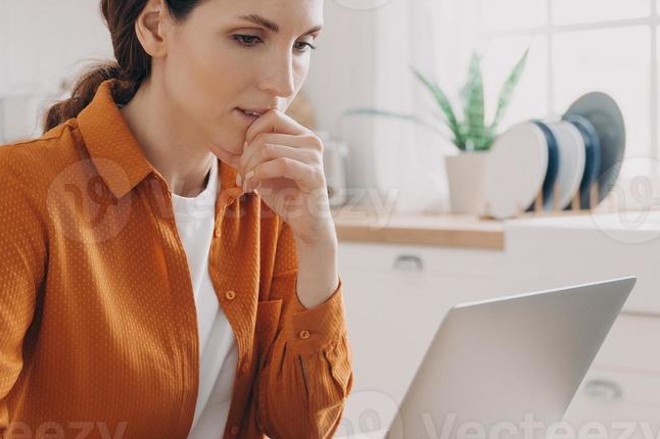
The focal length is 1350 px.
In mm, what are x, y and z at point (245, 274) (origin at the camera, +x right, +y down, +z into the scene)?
(-92, 60, 1492)

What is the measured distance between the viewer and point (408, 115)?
11.3 feet

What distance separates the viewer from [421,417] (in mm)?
999

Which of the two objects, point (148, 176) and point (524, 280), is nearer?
point (148, 176)

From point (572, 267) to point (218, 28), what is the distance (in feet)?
4.24

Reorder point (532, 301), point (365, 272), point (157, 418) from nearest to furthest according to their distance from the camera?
point (532, 301), point (157, 418), point (365, 272)

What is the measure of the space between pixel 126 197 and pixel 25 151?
0.36 ft

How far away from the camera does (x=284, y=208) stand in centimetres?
142

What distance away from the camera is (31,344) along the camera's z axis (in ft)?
4.41

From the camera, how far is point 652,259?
2348 mm

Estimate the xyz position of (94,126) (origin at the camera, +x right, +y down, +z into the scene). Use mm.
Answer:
(-240, -96, 1406)

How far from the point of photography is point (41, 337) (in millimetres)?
1326

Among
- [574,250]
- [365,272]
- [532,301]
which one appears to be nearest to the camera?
[532,301]

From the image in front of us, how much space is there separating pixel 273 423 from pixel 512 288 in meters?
1.25

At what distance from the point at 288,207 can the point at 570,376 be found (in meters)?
0.38

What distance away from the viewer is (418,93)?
136 inches

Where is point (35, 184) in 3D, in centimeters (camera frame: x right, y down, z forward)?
(-27, -3, 128)

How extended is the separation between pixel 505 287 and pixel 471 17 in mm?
986

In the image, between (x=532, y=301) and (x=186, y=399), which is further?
(x=186, y=399)

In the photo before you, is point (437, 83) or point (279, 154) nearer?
point (279, 154)

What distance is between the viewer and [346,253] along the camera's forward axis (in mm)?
3062

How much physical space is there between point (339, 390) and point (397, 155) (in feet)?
6.71

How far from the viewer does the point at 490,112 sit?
3.49 m
